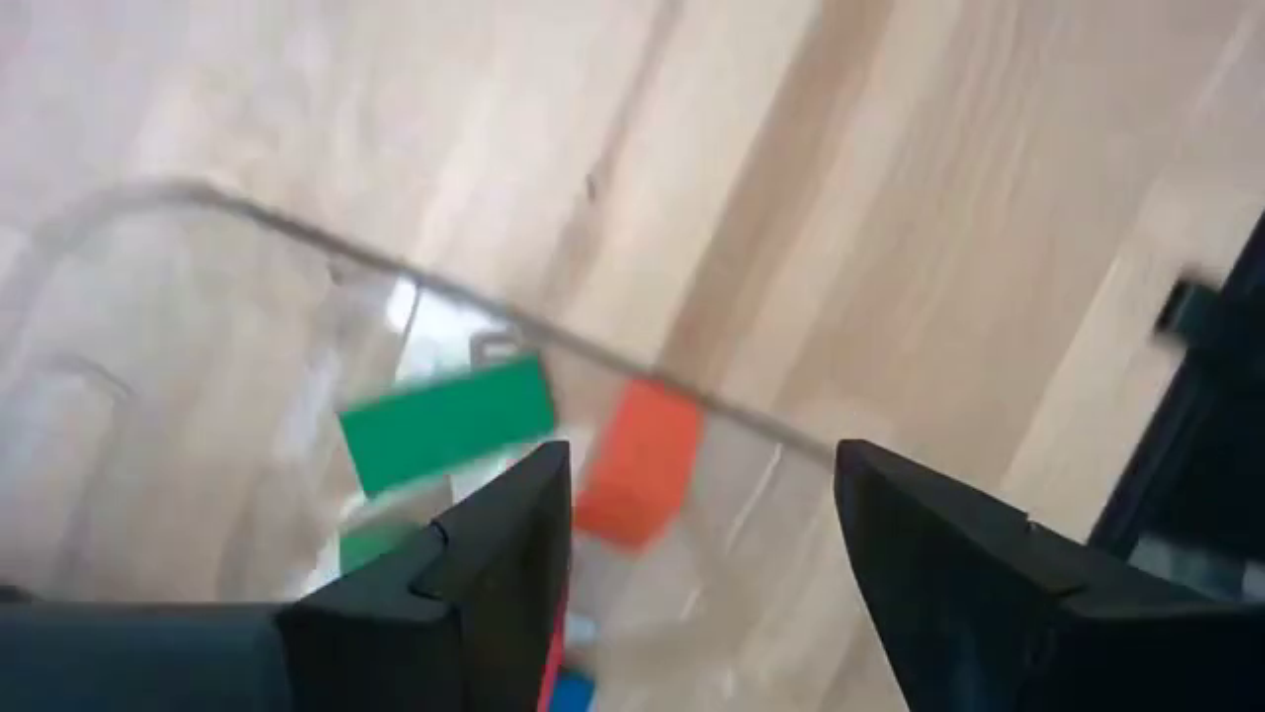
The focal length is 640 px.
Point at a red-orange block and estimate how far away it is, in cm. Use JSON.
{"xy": [643, 459], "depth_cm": 20.7}
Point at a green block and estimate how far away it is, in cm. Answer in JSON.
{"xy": [449, 420], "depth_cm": 21.0}
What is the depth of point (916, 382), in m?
0.242
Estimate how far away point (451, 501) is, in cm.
23.4
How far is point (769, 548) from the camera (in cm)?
24.6
